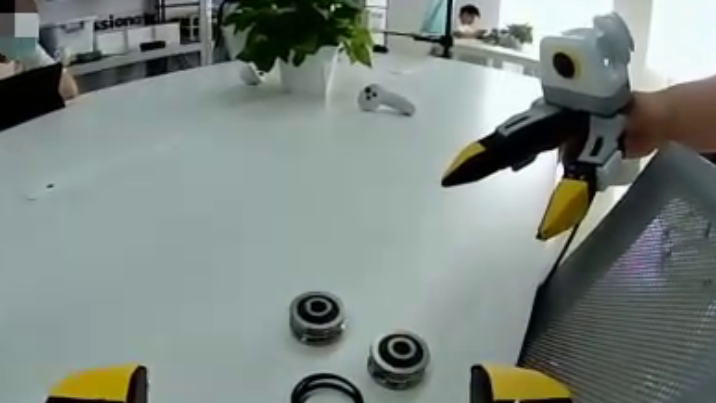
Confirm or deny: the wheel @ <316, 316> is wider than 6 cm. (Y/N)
N
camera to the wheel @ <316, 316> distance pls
11.0 in.
